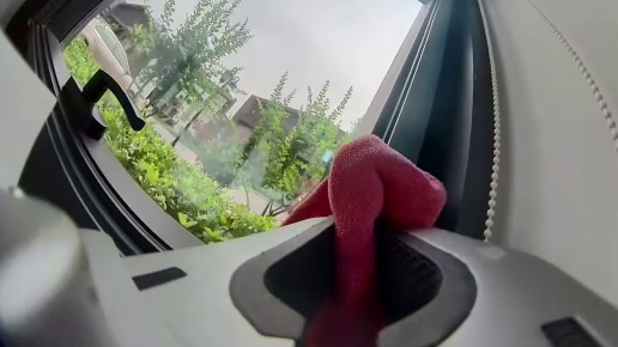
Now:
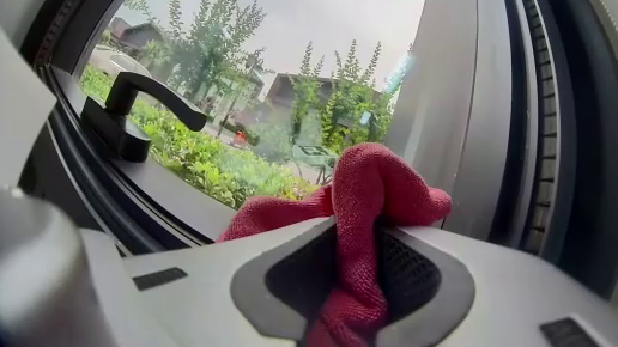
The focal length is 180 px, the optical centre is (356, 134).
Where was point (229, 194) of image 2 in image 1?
[163, 198]
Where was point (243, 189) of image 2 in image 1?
[177, 198]
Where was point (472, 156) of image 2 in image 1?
hidden
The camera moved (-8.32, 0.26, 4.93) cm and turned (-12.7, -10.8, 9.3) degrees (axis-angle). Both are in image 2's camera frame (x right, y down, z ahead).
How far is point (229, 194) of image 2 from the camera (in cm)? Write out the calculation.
In image 1: (163, 198)
Lens distortion: too large to triangulate
Depth by eye ≈ 43.6 cm
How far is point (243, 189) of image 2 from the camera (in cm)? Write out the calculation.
In image 1: (177, 198)
Lens distortion: too large to triangulate
Depth by eye ≈ 49.0 cm
